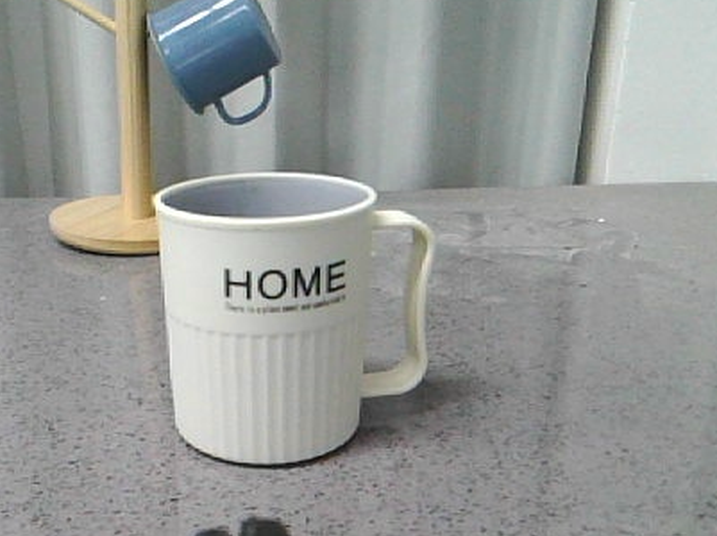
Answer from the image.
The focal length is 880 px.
Not the length, the width: how wide is the cup? Roughly is fine.
4 inches
depth from camera for the blue mug
[A] 10 inches
[B] 22 inches
[C] 2 inches
[D] 5 inches
B
Out of the wooden mug tree and the cup, which one is the farther away?
[A] the wooden mug tree
[B] the cup
A
